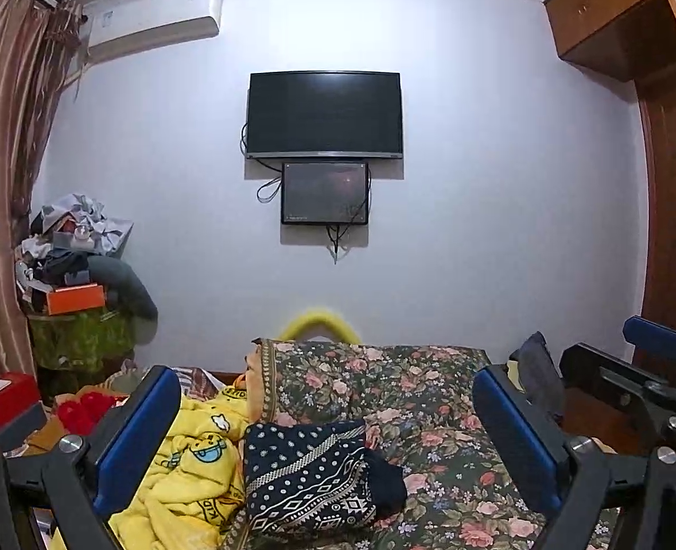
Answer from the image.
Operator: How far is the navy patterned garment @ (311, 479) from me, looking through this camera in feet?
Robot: 1.5 feet.
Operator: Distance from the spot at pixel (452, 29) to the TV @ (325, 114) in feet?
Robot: 3.1 feet.
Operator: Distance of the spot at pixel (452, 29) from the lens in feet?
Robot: 5.0 feet.
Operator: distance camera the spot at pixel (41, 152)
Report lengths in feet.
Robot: 4.7 feet.
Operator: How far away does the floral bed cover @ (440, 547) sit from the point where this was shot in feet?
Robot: 1.1 feet.
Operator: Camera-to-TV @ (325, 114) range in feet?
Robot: 4.9 feet.
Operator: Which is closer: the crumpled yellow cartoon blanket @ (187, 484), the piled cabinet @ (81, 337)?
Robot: The crumpled yellow cartoon blanket.
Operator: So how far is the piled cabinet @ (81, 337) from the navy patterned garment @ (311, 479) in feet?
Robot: 4.2 feet.
